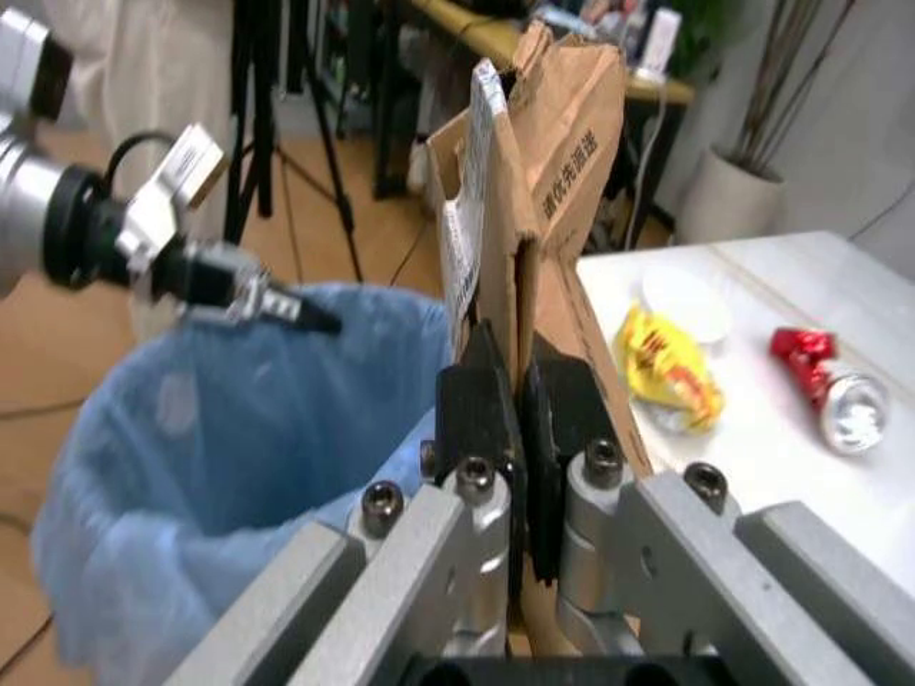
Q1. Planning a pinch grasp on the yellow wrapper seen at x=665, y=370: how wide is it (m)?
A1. 0.063 meters

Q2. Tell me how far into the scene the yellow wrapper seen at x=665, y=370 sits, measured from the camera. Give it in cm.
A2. 38.8 centimeters

